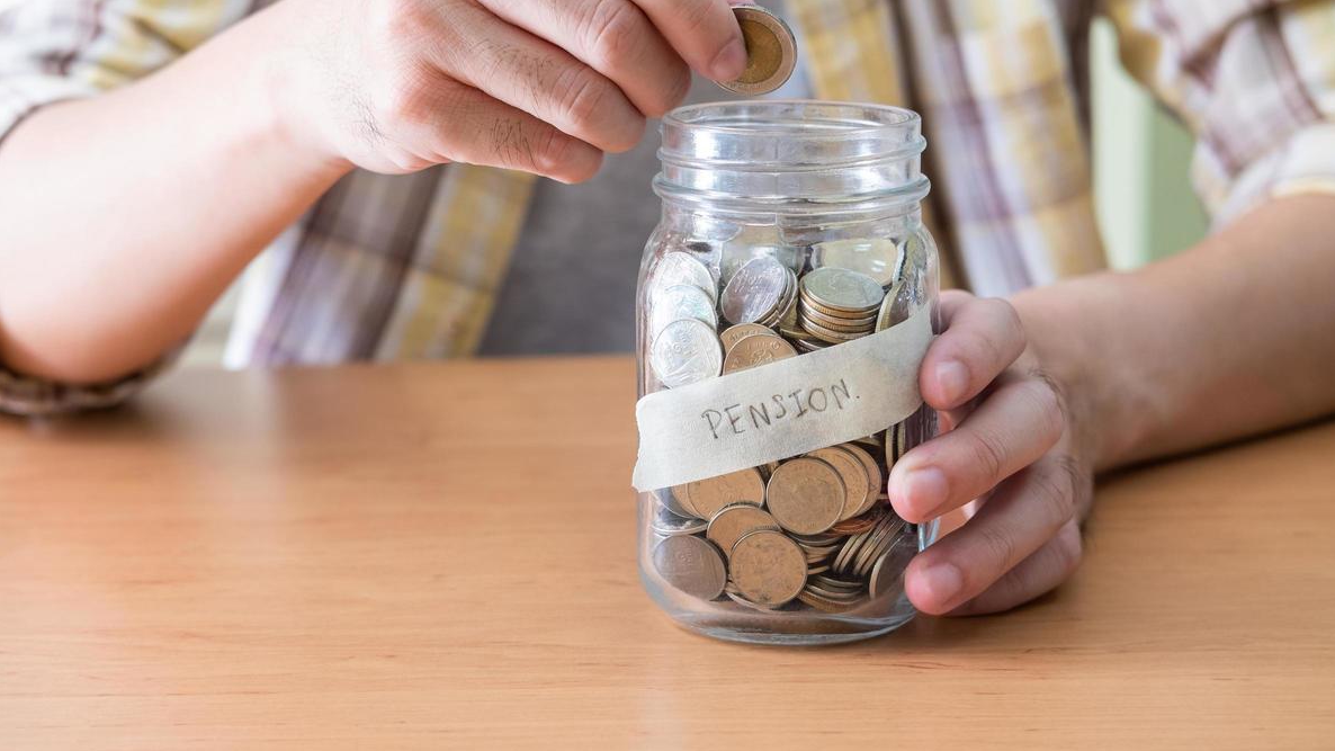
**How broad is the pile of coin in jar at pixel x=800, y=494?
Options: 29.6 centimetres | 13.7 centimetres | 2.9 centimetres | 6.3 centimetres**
6.3 centimetres

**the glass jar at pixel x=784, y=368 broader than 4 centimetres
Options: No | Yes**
Yes

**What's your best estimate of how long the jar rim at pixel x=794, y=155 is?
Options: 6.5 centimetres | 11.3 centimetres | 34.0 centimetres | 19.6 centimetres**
6.5 centimetres

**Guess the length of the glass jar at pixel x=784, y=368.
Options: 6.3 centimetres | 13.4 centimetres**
13.4 centimetres

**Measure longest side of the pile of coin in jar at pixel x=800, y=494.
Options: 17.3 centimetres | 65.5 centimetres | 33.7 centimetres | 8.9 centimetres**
8.9 centimetres

